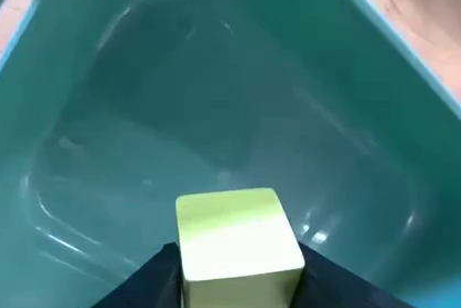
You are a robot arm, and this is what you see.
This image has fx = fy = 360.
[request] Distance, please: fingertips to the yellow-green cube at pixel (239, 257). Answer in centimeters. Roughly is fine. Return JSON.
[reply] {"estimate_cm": 3}
